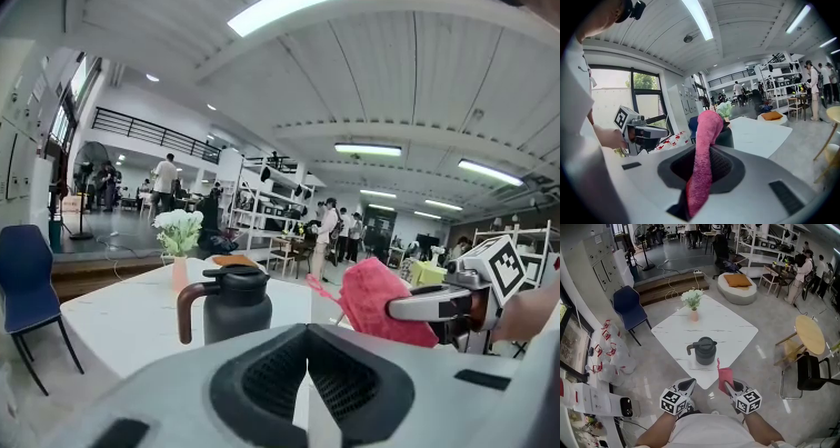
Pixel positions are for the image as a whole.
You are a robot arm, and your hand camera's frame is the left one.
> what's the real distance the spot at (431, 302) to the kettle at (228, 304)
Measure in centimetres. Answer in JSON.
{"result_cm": 29.9}
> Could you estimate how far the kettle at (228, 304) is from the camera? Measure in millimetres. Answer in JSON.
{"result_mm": 266}
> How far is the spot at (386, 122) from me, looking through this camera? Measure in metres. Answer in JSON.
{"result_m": 2.180}
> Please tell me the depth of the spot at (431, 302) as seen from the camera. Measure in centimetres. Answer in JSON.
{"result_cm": 13.2}
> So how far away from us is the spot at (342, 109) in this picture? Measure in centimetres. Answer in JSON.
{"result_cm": 228.9}
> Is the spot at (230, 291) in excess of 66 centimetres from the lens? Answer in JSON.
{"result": false}
